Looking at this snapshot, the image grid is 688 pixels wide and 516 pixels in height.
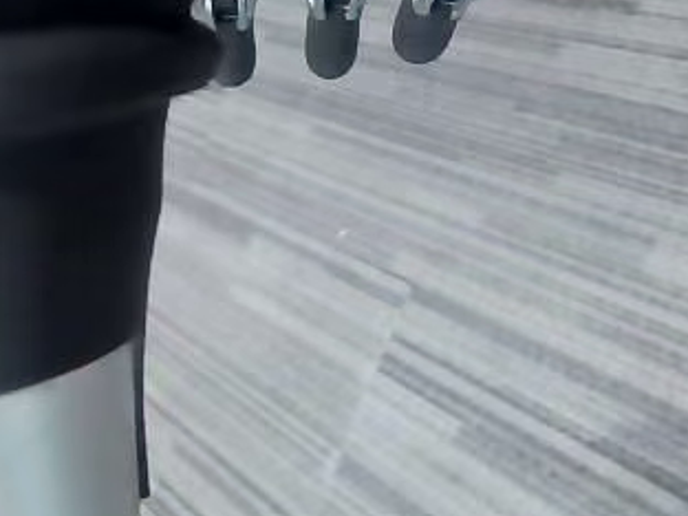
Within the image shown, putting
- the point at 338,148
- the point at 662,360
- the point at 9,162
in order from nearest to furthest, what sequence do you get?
the point at 9,162
the point at 662,360
the point at 338,148

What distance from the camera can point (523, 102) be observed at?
693 mm

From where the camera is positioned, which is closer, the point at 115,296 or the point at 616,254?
the point at 115,296

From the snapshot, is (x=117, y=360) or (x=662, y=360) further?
(x=662, y=360)

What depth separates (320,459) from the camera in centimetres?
77.4

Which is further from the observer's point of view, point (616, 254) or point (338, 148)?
point (338, 148)

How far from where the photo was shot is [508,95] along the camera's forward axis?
0.702 metres

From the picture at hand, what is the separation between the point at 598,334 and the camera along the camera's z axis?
2.084ft

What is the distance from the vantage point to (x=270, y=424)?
0.817 m

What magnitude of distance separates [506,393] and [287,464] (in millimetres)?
274

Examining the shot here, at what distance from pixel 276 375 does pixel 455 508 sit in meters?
0.249

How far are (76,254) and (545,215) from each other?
25.72 inches

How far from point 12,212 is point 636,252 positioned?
64.0 centimetres

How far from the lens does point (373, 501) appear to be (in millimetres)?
733

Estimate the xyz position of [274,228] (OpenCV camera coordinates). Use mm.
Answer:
(-90, -39, 847)

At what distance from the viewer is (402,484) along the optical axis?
71.8 centimetres

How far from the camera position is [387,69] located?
2.579ft

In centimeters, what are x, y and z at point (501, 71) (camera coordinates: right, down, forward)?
(15.9, -19.3, 70.9)

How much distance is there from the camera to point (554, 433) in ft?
2.119

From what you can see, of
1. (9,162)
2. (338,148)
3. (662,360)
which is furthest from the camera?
(338,148)

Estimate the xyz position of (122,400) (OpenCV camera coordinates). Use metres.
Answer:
(-0.021, 0.014, 0.062)

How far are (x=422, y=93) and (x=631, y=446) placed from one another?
0.398 metres

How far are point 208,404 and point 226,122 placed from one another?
38.7cm
